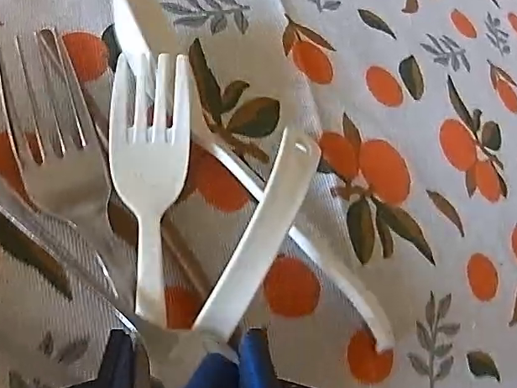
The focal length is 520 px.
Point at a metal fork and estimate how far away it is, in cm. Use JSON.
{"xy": [65, 181], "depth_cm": 15.3}
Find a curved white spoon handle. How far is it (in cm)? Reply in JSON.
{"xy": [298, 155], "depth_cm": 16.8}
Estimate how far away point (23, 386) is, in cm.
13.0
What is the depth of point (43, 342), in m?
0.136
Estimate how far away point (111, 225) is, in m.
0.153
